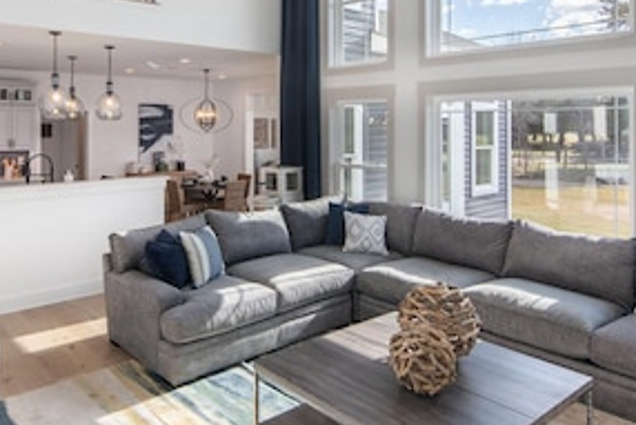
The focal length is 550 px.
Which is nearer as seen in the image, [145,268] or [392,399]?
[392,399]

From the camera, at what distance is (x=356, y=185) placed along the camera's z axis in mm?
6393

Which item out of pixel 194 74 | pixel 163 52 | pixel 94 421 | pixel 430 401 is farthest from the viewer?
pixel 194 74

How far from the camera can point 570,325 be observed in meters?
3.57

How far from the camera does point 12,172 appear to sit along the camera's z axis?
7.63 metres

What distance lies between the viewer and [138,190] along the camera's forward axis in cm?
550

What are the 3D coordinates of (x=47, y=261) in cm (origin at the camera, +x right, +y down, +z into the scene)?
(-249, 42, 494)

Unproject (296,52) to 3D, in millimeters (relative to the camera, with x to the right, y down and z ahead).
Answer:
(-276, -1929, 6296)

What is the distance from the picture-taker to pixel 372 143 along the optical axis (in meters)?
6.19

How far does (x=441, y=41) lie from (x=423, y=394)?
3.74 metres

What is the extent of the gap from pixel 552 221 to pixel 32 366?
4.18 metres

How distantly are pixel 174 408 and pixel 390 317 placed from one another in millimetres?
1389

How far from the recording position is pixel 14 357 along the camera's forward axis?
3894 mm

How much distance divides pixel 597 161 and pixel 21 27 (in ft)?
16.0

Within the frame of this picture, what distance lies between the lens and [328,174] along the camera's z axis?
6.45m

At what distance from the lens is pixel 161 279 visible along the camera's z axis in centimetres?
392

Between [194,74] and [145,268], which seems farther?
[194,74]

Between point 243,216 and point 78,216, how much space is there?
5.41 ft

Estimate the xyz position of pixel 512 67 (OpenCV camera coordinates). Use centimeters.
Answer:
(164, -128, 479)

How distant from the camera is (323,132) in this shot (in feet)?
20.9

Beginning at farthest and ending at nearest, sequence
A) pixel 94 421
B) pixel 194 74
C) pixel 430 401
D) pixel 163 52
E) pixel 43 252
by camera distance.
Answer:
pixel 194 74 > pixel 163 52 > pixel 43 252 > pixel 94 421 > pixel 430 401

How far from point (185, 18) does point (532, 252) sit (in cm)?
389

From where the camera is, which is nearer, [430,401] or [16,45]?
[430,401]
